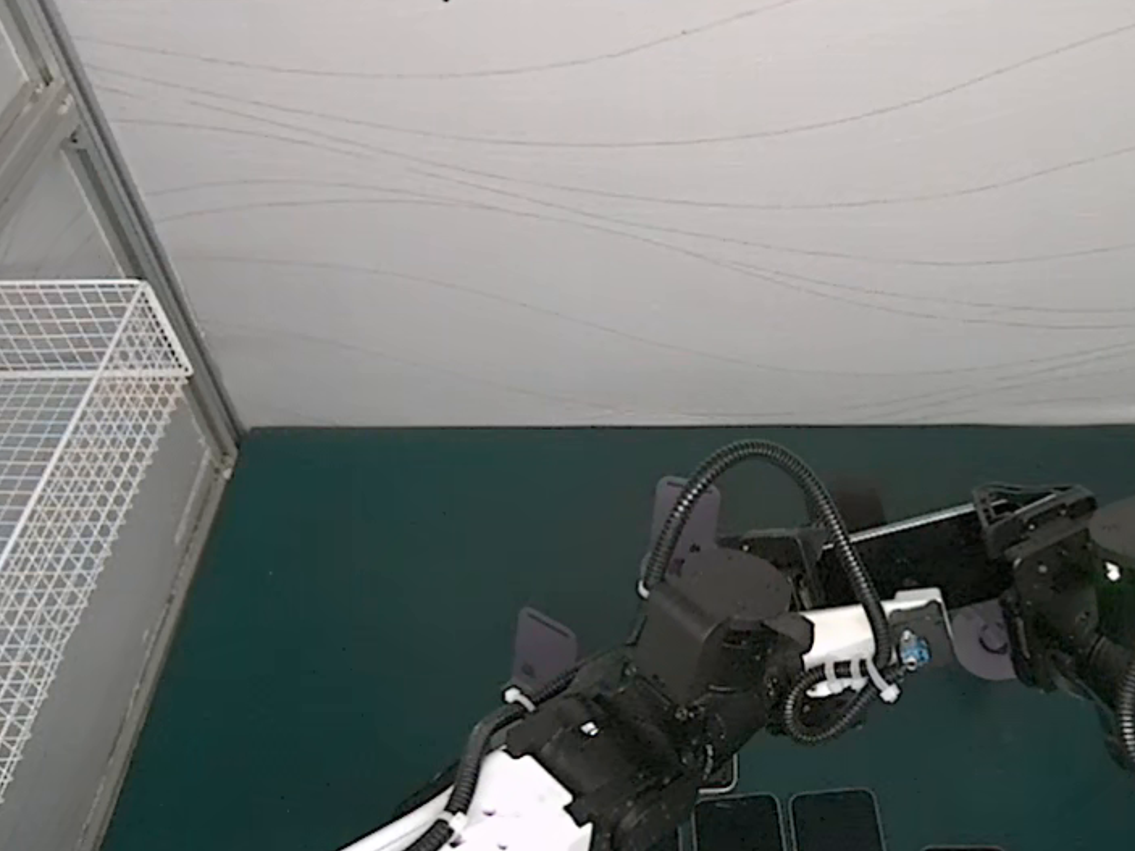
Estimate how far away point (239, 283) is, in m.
1.129
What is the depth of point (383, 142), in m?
1.021
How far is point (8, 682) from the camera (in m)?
0.621
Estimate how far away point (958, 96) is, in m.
0.975
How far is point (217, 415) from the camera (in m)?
1.223
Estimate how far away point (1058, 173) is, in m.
1.041
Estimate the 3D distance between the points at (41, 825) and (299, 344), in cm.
50.5
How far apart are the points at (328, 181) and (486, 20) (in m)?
0.230
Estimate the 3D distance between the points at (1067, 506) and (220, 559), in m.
0.837
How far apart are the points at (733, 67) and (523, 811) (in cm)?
66.1
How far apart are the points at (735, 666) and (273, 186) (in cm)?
71.2
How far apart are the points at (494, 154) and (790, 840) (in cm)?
63.1
